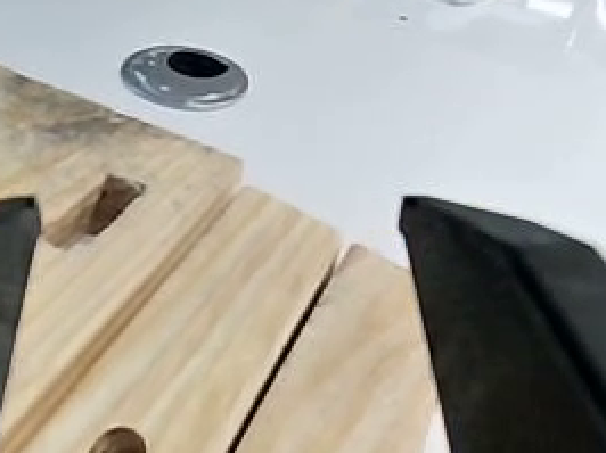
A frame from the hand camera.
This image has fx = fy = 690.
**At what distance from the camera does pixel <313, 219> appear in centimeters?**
Approximately 21.1 centimetres

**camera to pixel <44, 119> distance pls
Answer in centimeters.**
Approximately 21.6 centimetres

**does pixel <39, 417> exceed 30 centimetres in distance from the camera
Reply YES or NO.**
NO

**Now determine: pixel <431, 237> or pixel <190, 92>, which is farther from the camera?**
Pixel <190, 92>

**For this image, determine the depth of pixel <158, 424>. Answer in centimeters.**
Approximately 14.4 centimetres

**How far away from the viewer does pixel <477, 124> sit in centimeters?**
Approximately 33.5 centimetres

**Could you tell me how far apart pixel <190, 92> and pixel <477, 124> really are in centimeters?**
Approximately 13.5 centimetres

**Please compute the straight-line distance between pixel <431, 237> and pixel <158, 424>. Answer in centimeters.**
Approximately 7.8 centimetres

